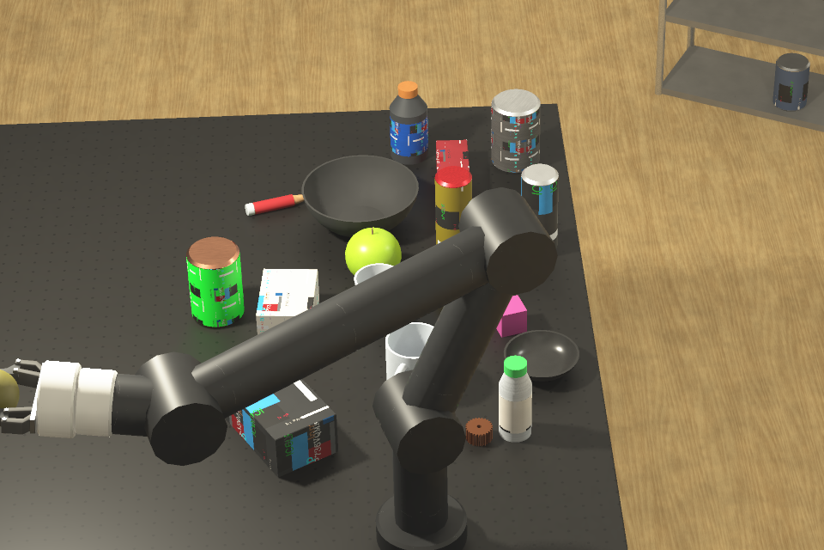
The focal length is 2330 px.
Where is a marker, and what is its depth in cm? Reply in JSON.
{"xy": [273, 204], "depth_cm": 348.4}
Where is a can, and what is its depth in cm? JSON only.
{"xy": [215, 282], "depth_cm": 321.9}
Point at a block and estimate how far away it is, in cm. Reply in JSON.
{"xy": [513, 318], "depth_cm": 322.7}
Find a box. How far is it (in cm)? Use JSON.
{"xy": [285, 296], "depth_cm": 323.8}
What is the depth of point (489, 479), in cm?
300.6
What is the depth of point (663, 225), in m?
4.836
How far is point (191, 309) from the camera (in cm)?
328.0
